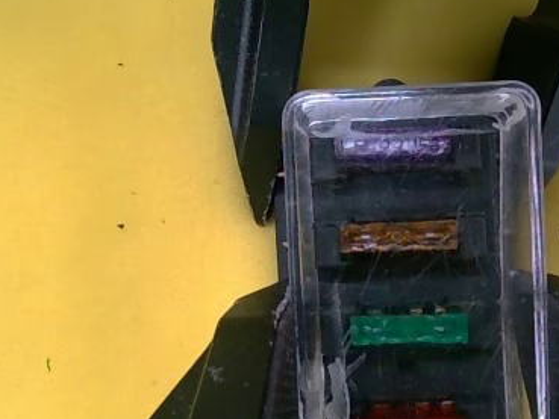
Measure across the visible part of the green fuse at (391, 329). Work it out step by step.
Real span: about 1.8 cm
Edge pixels: (350, 330), (467, 328)
Apparent span = sqrt((467 - 350)^2 + (330 - 328)^2) = 117 px
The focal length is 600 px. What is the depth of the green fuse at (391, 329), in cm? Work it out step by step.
Depth = focal length * real span / apparent span = 600 * 1.8 / 117 = 9.2 cm
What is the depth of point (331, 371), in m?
0.09
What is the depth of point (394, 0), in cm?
13.1
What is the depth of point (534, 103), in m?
0.10
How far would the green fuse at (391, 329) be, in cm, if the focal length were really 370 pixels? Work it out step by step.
Depth = focal length * real span / apparent span = 370 * 1.8 / 117 = 5.7 cm
